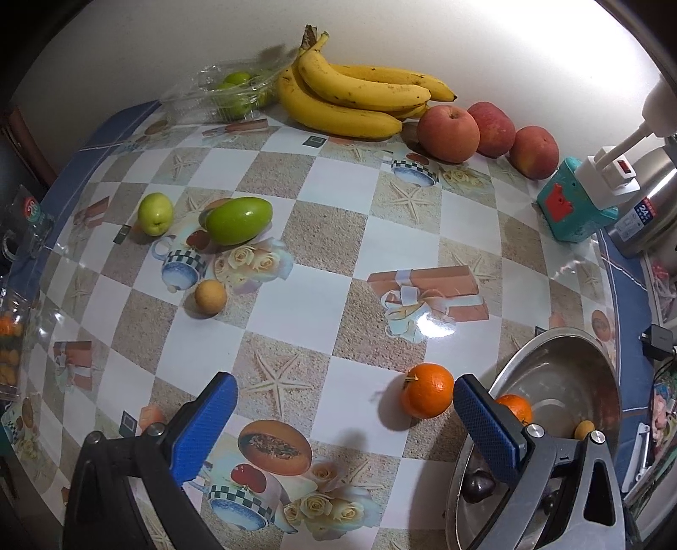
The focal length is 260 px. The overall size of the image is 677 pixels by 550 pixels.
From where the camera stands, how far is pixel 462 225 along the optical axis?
0.221 m

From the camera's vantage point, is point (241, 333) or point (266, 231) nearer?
point (241, 333)

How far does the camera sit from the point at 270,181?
22.7 centimetres

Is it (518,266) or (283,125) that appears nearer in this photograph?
(518,266)

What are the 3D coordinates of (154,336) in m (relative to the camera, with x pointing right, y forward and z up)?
(-0.157, 0.173, -0.033)

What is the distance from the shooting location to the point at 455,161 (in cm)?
24.6

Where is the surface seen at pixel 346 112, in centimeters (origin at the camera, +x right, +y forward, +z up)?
(0.4, 23.3, 20.4)

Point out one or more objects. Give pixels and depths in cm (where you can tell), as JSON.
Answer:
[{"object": "bowl", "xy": [571, 368]}, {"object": "tan fruit", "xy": [210, 297], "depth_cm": 16.7}, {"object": "teal box", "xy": [575, 211]}, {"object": "green mango", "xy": [238, 220], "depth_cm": 18.0}, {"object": "small green fruit", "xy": [155, 212], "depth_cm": 17.9}]

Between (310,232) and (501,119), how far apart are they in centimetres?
28.5

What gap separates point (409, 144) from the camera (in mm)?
263

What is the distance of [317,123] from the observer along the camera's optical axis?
0.245m

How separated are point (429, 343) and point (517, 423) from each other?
0.384 ft

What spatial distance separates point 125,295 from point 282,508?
22.8 cm

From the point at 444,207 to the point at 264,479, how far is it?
0.905 feet

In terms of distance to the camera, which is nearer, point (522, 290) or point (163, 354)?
point (163, 354)

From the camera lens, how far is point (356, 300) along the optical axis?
0.631ft

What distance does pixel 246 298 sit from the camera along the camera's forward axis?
0.189 m

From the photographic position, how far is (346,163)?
0.238 metres
